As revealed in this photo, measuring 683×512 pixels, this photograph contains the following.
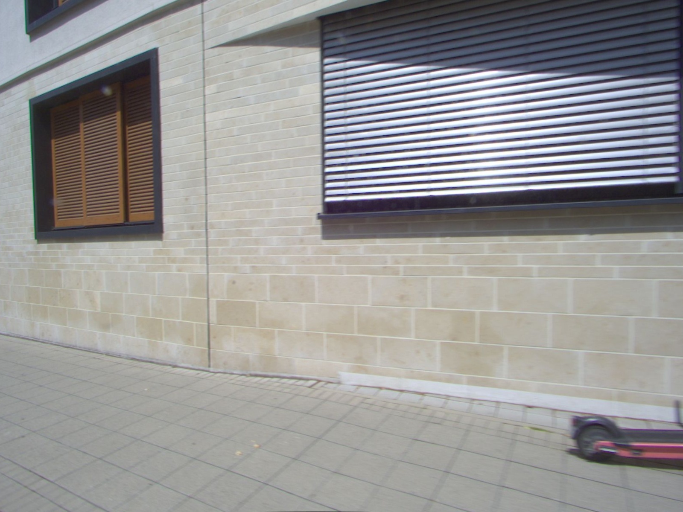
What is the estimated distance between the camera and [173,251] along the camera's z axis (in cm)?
475

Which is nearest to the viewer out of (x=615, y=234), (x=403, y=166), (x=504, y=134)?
(x=615, y=234)

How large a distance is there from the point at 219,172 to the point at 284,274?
1309 millimetres

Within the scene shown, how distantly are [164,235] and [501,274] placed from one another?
3634 mm

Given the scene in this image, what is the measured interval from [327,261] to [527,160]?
73.6 inches

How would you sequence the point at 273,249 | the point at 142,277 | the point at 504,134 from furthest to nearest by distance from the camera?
1. the point at 142,277
2. the point at 273,249
3. the point at 504,134

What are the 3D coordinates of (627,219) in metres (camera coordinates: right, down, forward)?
(2.10, -0.25, 3.23)

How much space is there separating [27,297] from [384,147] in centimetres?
625

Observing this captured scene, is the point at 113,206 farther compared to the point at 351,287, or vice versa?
the point at 113,206

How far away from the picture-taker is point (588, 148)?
10.9ft

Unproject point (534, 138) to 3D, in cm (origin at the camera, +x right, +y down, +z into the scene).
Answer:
(153, -90, 345)

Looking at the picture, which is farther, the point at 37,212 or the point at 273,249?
the point at 37,212

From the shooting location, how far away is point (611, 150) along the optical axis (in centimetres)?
328

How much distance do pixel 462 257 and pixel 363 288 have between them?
902 mm

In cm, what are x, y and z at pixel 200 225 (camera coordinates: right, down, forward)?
(-155, -32, 454)

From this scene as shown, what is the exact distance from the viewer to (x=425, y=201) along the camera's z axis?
3800 millimetres

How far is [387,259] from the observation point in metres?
3.80

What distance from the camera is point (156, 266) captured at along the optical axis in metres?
4.89

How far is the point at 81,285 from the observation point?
5683 millimetres

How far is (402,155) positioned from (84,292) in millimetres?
4696

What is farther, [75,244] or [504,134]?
[75,244]

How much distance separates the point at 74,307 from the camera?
5.76m

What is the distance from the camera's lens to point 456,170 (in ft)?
12.0
